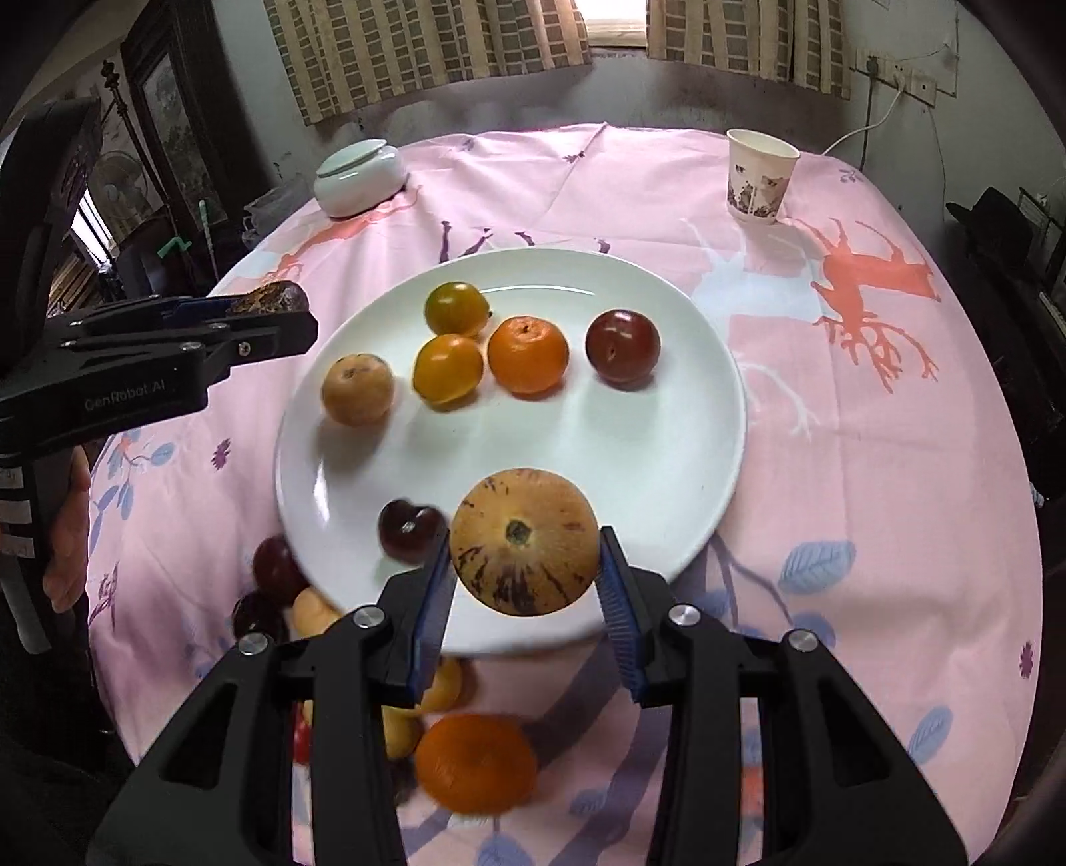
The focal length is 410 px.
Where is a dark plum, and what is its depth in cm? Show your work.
Position in the image: (623, 347)
Endpoints: (611, 386), (632, 311)
Apparent size = sqrt((632 - 611)^2 + (386 - 311)^2) = 78 px
True size: about 4.2 cm
Distance = focal length * true size / apparent size = 410 * 4.2 / 78 = 22.1 cm
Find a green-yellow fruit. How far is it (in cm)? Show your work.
Position in the image: (455, 309)
Endpoints: (424, 307), (490, 310)
Apparent size = sqrt((490 - 424)^2 + (310 - 307)^2) = 66 px
True size: about 4.2 cm
Distance = focal length * true size / apparent size = 410 * 4.2 / 66 = 26.1 cm
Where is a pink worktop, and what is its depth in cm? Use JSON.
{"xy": [867, 433], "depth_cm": 17.6}
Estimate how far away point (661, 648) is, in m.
0.07
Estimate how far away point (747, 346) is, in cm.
23.1
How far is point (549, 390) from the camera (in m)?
0.23
